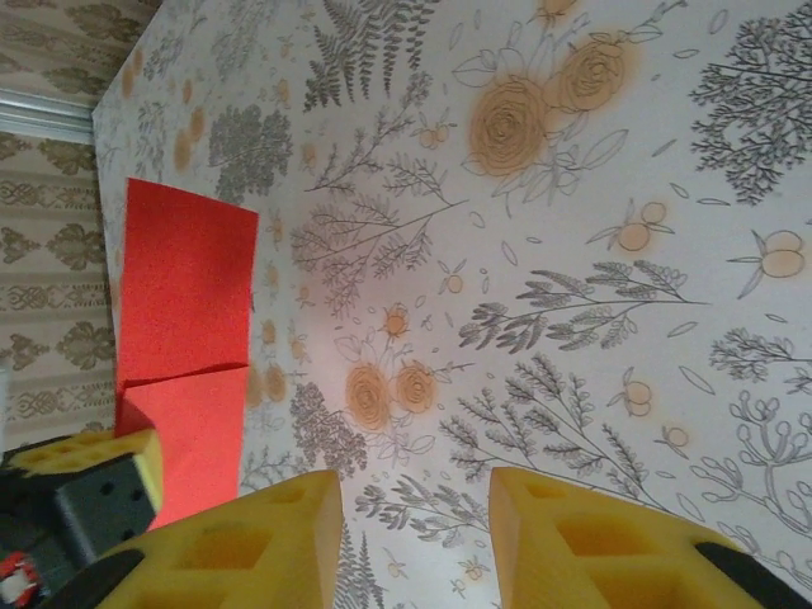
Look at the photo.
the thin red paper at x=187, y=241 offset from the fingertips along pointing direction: 0.174 meters
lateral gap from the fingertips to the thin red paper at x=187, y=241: left by 0.114 meters
